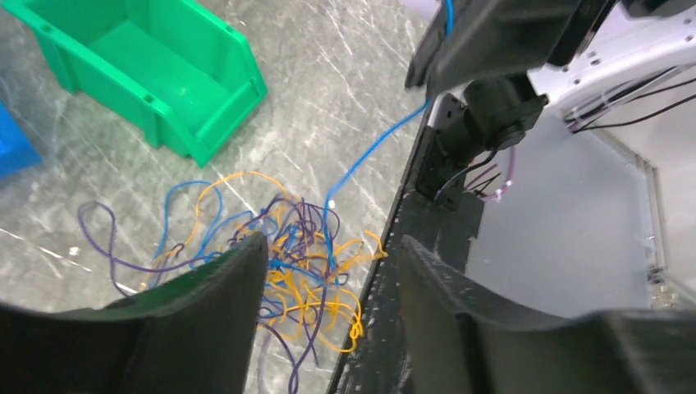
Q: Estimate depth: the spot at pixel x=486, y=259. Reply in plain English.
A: Looks like 19 inches.
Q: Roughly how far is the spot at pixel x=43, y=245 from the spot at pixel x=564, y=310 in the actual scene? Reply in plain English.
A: Somewhere around 24 inches.
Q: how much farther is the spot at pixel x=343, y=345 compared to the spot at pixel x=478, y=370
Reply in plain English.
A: My estimate is 12 inches.
